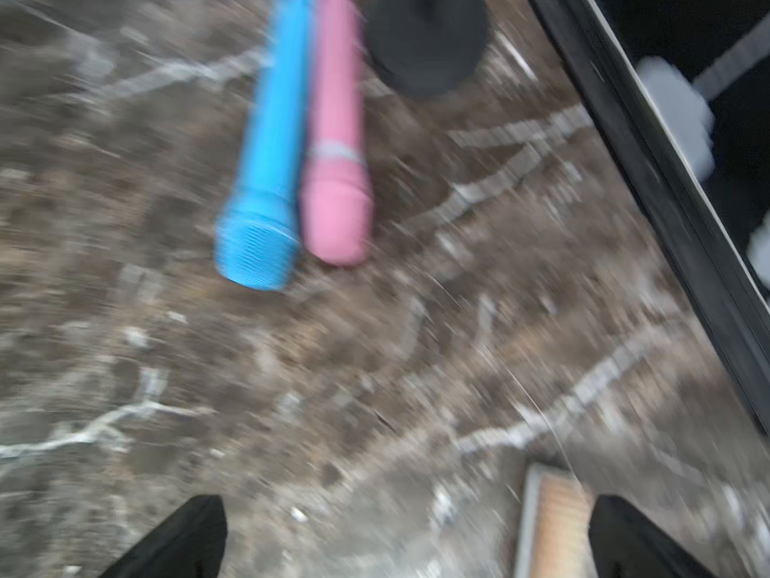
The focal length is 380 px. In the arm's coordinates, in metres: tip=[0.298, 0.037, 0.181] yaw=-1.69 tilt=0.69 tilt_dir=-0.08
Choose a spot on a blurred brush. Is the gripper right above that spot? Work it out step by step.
Blurred brush: pixel (553, 531)
Going straight down, the gripper lands at: (410, 433)
Gap right in the image ≈ 0.097 m
Gap up in the image ≈ -0.058 m
Image right, in the arm's axes = (cos(yaw), sin(yaw)) = (cos(-1.69), sin(-1.69)) = (-0.119, -0.993)
Image up, in the arm's axes = (-sin(yaw), cos(yaw)) = (0.993, -0.119)
Move = gap right × image right + gap up × image up = 0.097 × (-0.119, -0.993) + (-0.058) × (0.993, -0.119) = (-0.069, -0.089) m
New position = tip + move = (0.298, 0.037) + (-0.069, -0.089) = (0.229, -0.052) m
Length of the move = √((-0.069)² + (-0.089)²) = 0.113 m
Lined up (within 0.02 m)? 0.113 ≥ 0.02, so no
